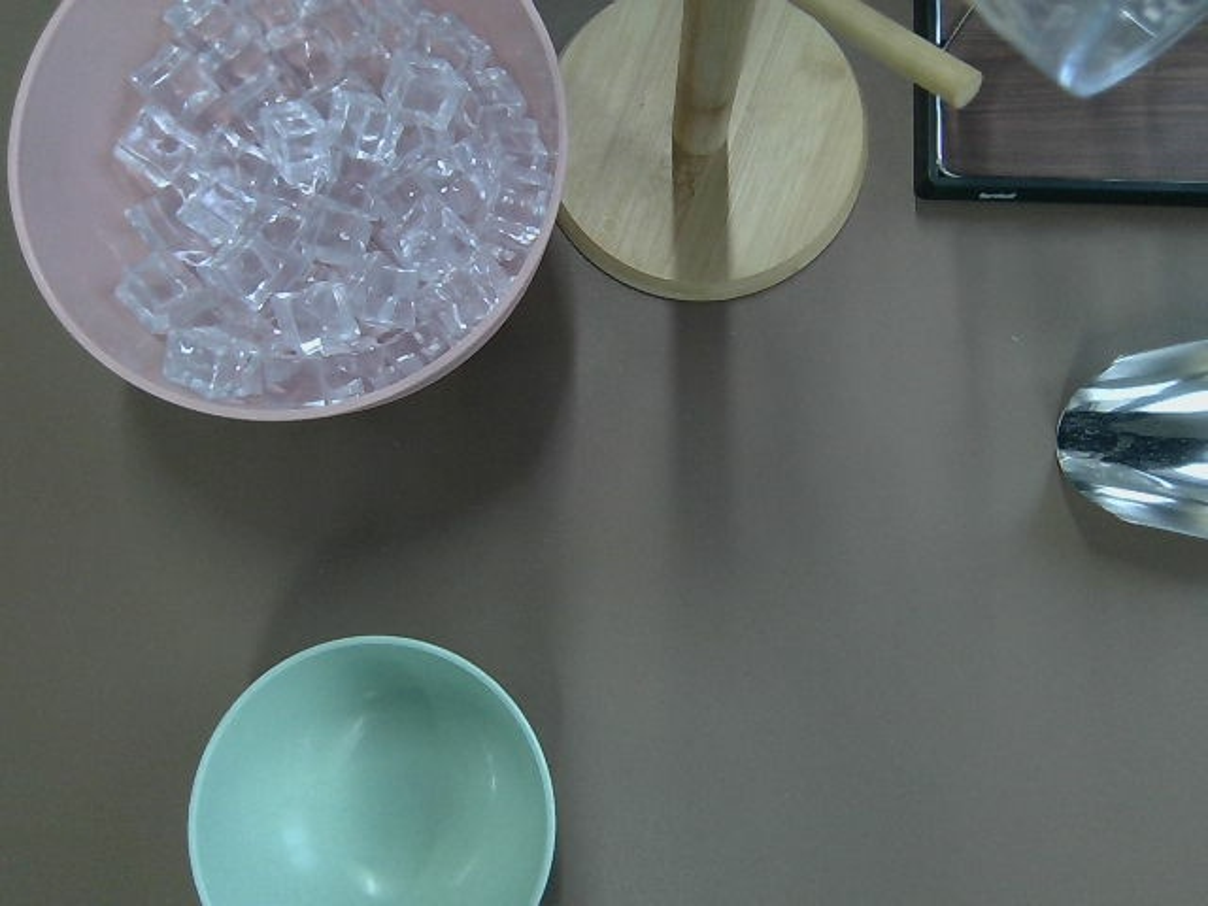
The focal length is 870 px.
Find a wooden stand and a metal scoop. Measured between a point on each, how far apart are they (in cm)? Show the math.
Wooden stand: at (708, 170), depth ≈ 39.3 cm
Metal scoop: at (1142, 435), depth ≈ 36.7 cm
Difference in the image plane ≈ 21.6 cm
Depth difference = 39.3 - 36.7 = 2.6 cm
Straight-line distance = √(difference in the image plane² + depth difference²) = √(21.6² + 2.6²) = 21.8 cm
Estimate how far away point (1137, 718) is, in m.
0.374
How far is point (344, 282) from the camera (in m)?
0.343
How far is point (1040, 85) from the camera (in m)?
0.400
